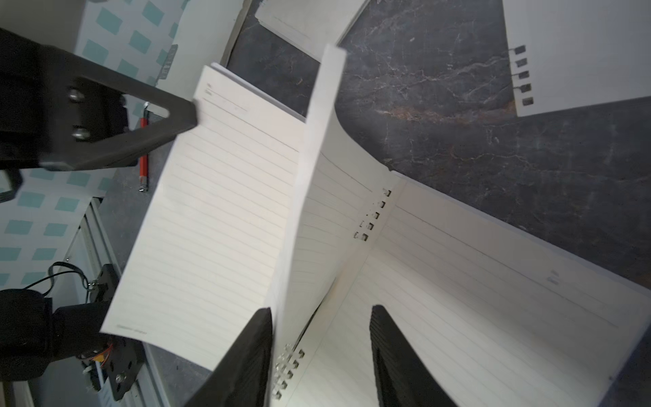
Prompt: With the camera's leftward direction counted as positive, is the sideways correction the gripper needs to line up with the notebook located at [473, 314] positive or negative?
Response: negative

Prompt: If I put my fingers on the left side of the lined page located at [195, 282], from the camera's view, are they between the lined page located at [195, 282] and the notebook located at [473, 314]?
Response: no

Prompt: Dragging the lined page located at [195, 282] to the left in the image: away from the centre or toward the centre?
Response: away from the centre

